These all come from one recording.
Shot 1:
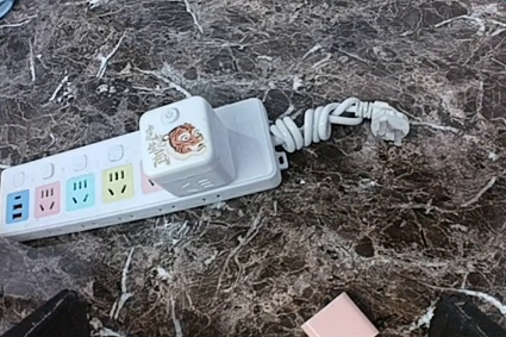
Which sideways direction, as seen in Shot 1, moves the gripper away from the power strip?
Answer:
Right.
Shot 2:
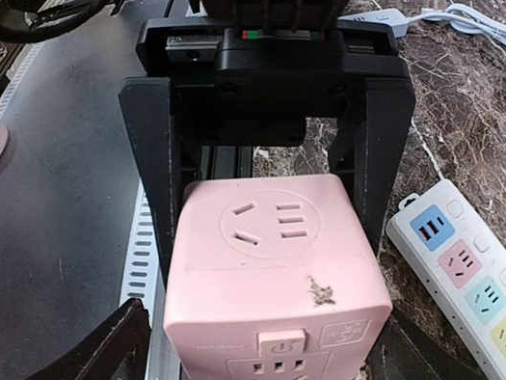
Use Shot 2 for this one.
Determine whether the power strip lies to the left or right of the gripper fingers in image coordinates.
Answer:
Right.
